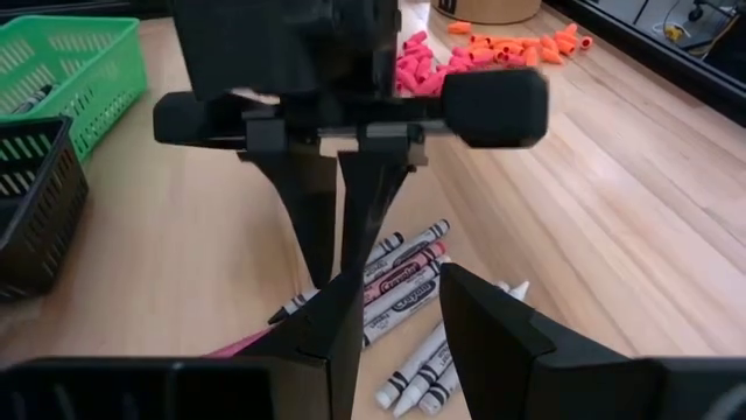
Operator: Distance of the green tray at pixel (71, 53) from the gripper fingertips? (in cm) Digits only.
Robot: 41.6
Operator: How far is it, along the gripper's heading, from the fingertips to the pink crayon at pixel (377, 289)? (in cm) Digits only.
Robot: 8.5
